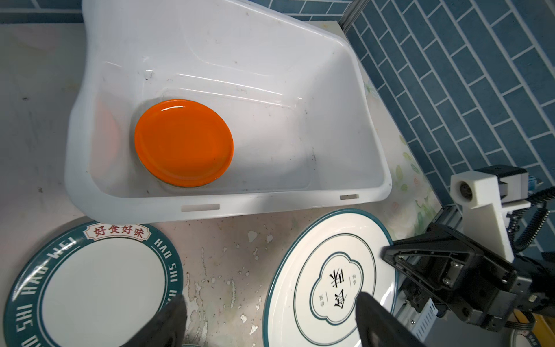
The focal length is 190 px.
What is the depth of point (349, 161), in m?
0.393
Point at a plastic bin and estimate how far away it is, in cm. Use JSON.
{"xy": [226, 54], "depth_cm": 37.1}
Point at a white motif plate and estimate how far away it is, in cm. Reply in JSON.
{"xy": [332, 265], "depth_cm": 20.2}
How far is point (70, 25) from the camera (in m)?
0.336
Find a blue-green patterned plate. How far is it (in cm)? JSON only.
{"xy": [103, 277], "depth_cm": 26.3}
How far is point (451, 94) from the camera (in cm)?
58.4
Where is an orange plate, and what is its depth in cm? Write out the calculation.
Position in the image: (183, 140)
Edges: (183, 99), (183, 186)
Size in the image = 186 − 99 = 87 px
Actual size ≈ 14.6 cm
Distance from the camera = focal length × actual size ÷ size in the image = 190 × 14.6 ÷ 87 = 31.9 cm
